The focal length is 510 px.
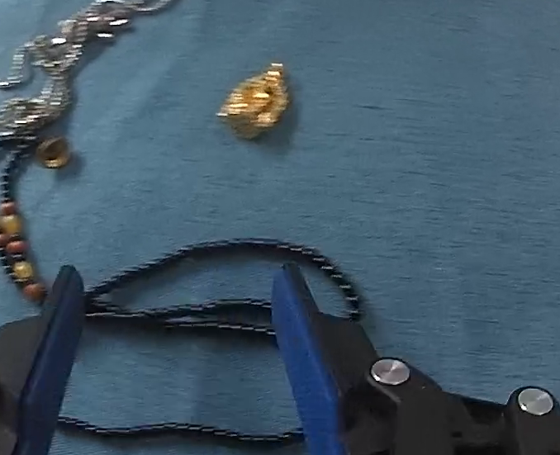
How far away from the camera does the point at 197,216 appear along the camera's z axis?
15.8cm

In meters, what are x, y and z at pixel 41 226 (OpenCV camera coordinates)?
(-0.081, 0.001, 0.162)

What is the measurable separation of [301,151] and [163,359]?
0.077m

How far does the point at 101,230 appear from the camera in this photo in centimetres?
15.9

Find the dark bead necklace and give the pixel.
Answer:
(228, 311)

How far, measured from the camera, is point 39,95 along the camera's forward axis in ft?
0.595

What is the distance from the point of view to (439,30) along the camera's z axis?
0.560 feet

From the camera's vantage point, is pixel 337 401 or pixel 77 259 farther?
pixel 77 259

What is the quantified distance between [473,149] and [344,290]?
0.061 meters

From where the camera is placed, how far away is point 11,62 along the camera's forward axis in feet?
0.618

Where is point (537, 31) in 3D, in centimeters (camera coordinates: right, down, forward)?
(10.2, -6.8, 16.6)

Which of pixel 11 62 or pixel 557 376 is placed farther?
pixel 11 62

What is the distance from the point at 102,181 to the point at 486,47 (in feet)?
0.478

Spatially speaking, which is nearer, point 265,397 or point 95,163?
point 265,397

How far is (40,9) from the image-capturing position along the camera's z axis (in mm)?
197

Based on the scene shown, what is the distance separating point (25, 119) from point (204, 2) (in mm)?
85

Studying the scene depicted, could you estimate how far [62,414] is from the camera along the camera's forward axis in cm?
14.1

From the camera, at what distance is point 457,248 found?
14.7 centimetres
